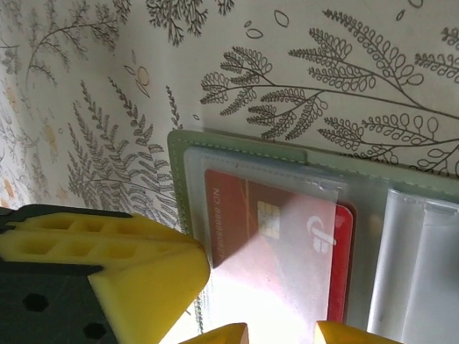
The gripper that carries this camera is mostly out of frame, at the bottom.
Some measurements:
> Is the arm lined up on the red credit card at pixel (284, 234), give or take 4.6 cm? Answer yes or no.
Yes
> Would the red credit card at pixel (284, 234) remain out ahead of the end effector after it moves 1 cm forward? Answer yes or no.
Yes
